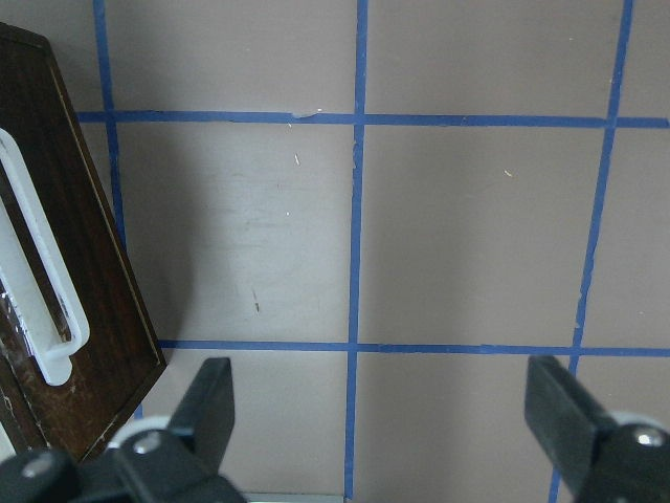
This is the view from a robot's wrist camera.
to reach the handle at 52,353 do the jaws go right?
No

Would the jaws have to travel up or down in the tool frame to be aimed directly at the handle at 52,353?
Down

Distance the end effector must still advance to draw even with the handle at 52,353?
~16.8 centimeters

